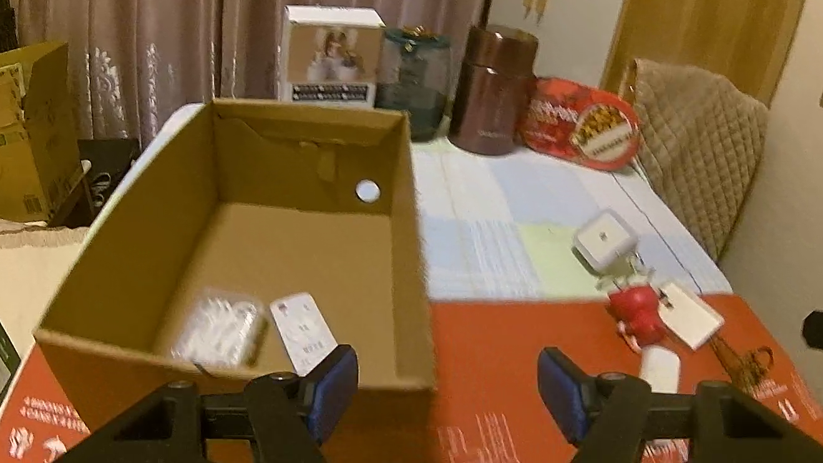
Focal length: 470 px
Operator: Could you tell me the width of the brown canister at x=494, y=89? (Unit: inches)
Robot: 4.4 inches.
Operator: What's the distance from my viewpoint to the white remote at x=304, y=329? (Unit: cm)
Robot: 36.0 centimetres.
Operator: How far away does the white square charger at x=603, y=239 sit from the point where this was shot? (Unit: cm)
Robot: 51.4 centimetres.
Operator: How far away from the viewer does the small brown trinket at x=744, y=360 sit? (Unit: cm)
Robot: 41.1 centimetres.
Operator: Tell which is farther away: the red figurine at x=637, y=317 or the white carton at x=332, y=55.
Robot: The white carton.
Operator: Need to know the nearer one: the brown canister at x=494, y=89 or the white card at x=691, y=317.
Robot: The white card.
